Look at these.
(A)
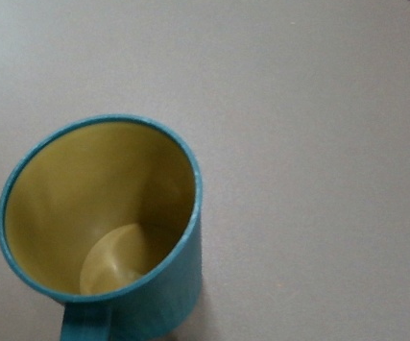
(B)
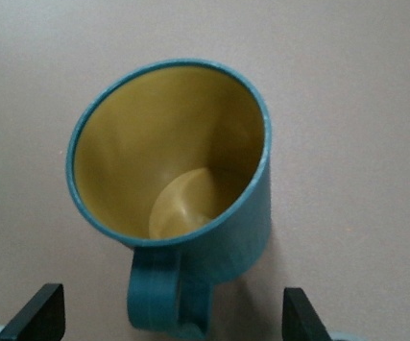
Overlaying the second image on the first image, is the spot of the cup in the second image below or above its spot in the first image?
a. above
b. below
a
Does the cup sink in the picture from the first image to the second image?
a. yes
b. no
b
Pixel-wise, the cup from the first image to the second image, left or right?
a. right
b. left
a
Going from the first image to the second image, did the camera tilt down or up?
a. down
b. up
a
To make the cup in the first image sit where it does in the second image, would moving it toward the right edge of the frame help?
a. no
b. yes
b
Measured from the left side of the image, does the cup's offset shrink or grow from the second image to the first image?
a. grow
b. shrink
b
